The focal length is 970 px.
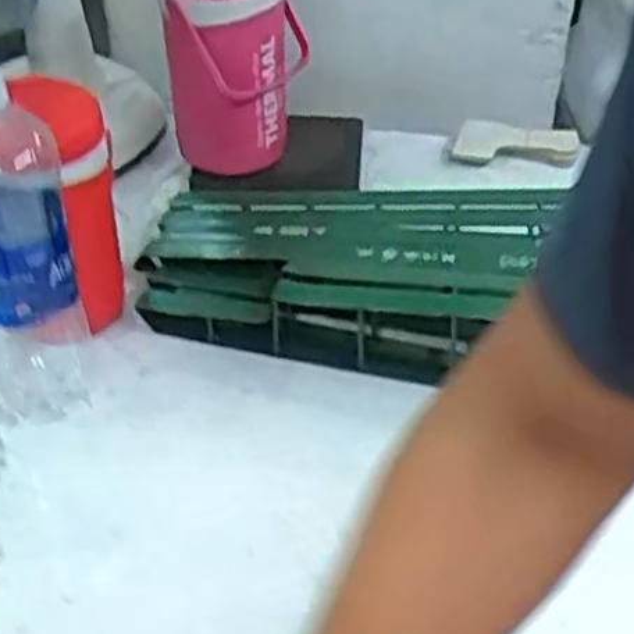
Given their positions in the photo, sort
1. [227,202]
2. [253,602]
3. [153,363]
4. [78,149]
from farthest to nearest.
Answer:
[227,202], [153,363], [78,149], [253,602]

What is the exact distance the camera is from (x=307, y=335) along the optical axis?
98.2 cm

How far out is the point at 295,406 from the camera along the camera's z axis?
900 millimetres

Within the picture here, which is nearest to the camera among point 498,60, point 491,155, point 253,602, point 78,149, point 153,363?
point 253,602

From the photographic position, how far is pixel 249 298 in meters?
0.949

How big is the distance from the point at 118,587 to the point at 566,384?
49.7cm

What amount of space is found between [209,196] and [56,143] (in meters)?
0.328

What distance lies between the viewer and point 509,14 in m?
1.304

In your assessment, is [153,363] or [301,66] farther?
[301,66]

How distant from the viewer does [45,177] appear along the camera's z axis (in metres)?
0.824

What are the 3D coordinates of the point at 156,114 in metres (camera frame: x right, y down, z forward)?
(-0.212, -0.267, 1.299)

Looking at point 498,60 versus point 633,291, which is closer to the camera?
point 633,291

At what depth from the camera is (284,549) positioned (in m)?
0.795

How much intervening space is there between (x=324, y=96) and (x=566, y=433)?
891 millimetres

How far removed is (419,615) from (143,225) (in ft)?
2.952

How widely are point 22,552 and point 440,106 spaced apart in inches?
33.02

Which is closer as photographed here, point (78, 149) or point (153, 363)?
point (78, 149)

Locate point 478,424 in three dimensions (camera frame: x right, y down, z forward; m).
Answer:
(0.064, 0.042, 0.377)

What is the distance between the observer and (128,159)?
1.258m

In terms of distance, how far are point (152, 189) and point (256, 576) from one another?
569 millimetres

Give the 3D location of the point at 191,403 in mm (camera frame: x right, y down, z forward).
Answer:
(-117, 81, 906)

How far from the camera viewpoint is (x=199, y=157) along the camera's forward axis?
1174mm

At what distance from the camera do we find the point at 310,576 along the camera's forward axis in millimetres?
780
